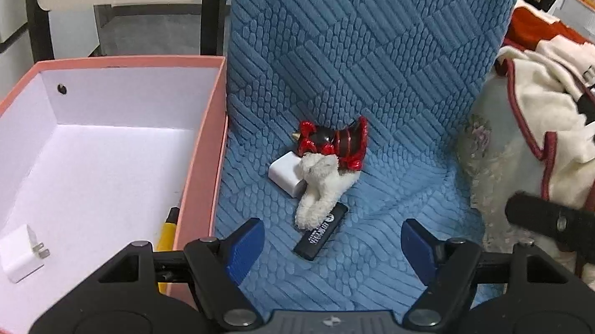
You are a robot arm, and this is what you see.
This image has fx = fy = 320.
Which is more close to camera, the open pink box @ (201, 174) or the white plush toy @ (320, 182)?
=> the open pink box
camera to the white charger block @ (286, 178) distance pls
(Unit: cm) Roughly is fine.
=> 37cm
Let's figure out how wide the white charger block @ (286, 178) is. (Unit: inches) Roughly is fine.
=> 2in
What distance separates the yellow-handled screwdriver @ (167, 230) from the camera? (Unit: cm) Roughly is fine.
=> 28cm
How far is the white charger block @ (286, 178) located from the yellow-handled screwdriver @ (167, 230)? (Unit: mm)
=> 153mm
